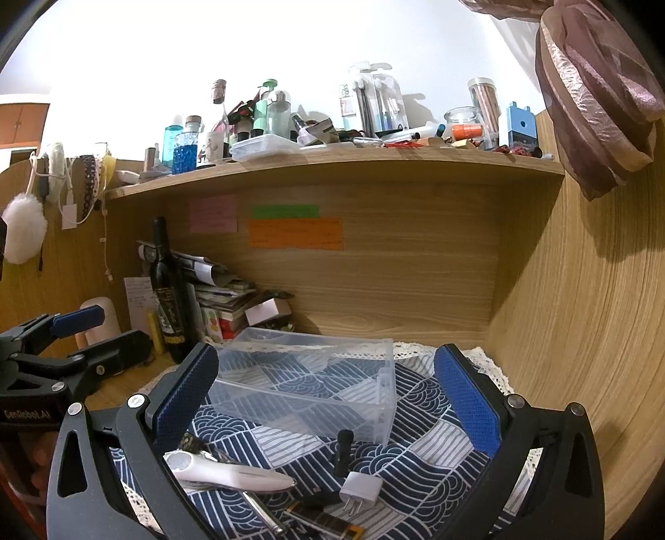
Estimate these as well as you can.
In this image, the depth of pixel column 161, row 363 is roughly 432 mm.
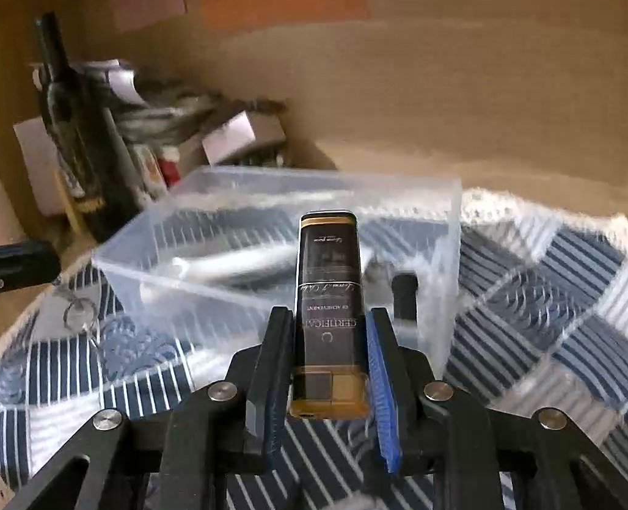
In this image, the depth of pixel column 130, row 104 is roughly 388 mm.
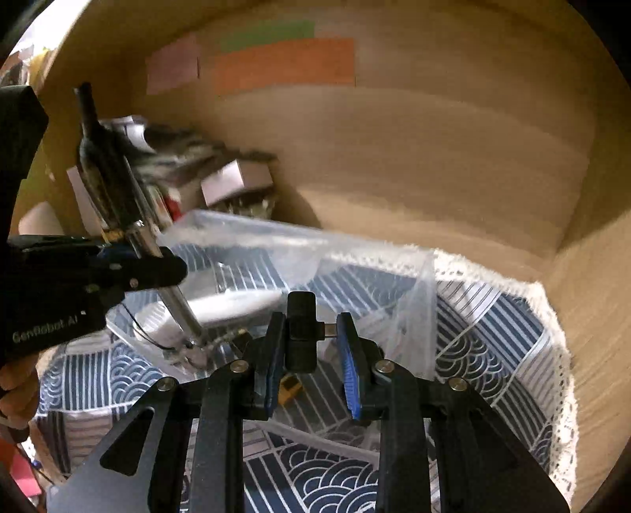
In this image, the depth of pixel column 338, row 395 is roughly 171 mm.
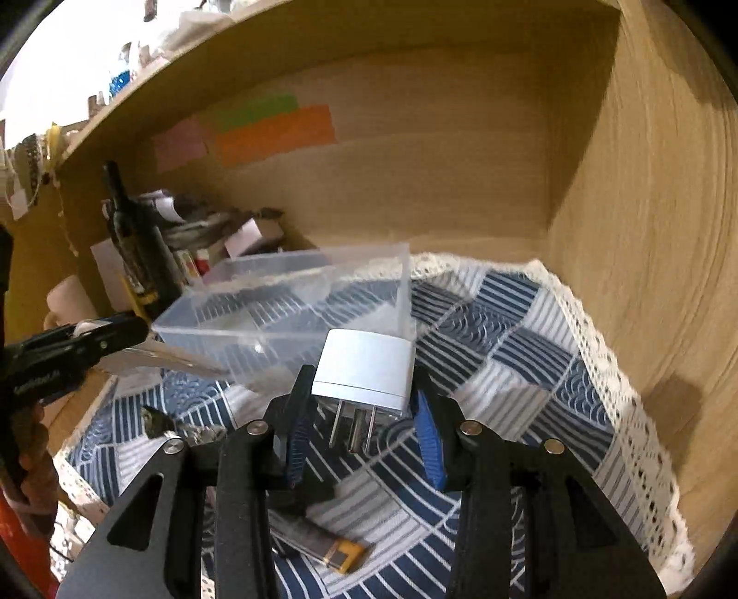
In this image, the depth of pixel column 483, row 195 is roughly 365 mm.
